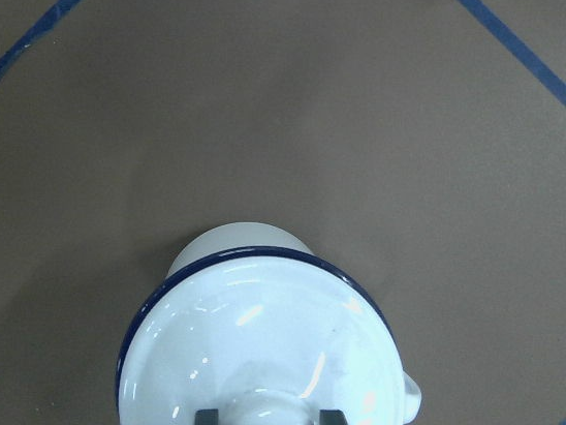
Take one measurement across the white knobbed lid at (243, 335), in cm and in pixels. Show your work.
Actual size ~ 10.4 cm
Edges: (126, 335), (390, 335)
Apparent size = 390 - 126 = 264 px
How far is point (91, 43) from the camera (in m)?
0.288
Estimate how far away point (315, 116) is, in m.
0.289
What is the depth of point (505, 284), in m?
0.289
